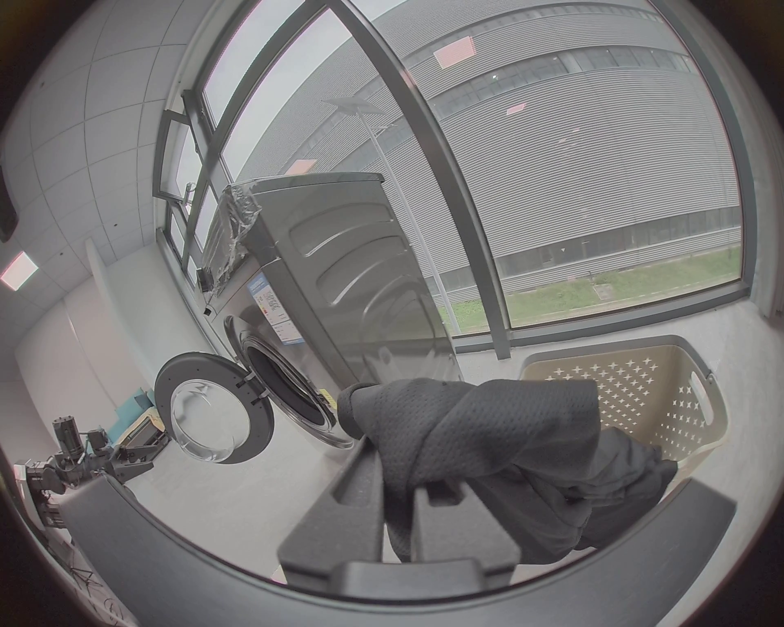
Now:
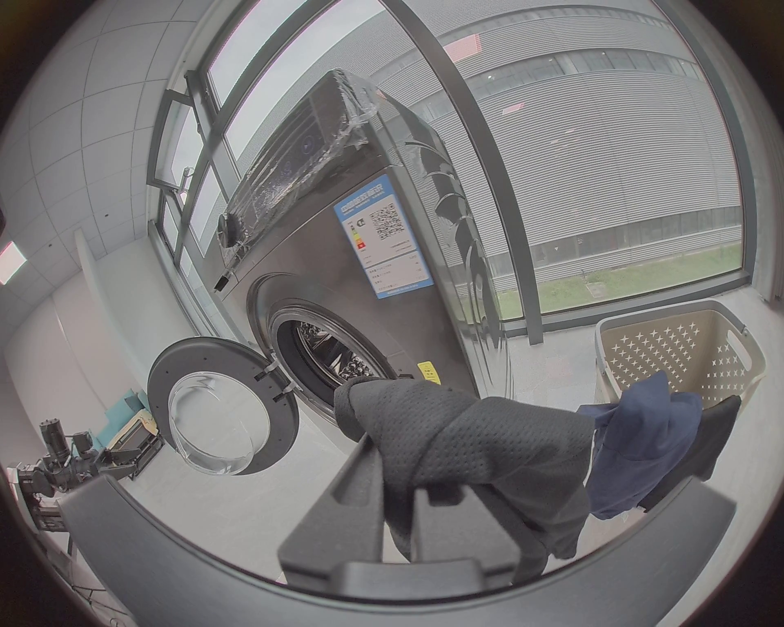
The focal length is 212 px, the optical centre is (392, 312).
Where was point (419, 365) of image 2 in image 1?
[321, 390]
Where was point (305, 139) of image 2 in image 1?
[222, 241]
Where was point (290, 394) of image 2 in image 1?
[265, 399]
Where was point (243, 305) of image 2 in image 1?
[223, 330]
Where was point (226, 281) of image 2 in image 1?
[209, 311]
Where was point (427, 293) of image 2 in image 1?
[304, 346]
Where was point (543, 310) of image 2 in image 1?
[516, 323]
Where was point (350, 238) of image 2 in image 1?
[260, 306]
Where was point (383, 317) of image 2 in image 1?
[291, 356]
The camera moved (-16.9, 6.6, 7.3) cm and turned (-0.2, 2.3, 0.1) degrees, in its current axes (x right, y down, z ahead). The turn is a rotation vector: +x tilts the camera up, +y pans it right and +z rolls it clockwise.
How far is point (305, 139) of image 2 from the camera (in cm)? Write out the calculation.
In image 1: (222, 241)
Lens distortion: too large to triangulate
Estimated depth ≈ 16.2 cm
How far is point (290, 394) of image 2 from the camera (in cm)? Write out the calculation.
In image 1: (265, 399)
Lens distortion: too large to triangulate
Estimated depth ≈ 52.7 cm
